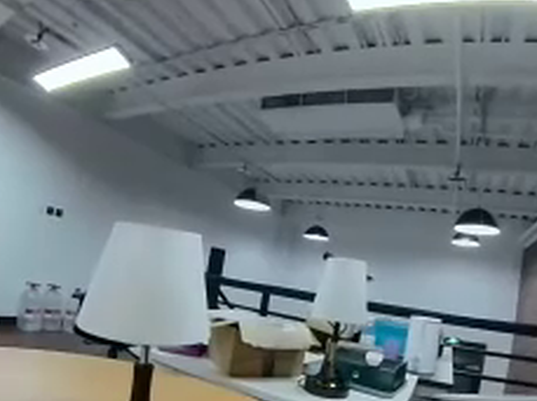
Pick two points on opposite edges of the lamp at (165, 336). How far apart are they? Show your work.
Actual span: about 16.7 cm
Edges: (94, 336), (207, 336)
Apparent span = 207 - 94 = 113 px
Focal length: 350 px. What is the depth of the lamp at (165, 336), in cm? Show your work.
Distance from the camera = focal length * actual span / apparent span = 350 * 16.7 / 113 = 51.7 cm
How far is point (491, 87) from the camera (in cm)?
277.9
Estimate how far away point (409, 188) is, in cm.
498.9
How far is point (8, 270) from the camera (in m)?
3.30
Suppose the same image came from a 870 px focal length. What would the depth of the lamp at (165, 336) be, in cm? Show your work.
Distance from the camera = focal length * actual span / apparent span = 870 * 16.7 / 113 = 128.6 cm
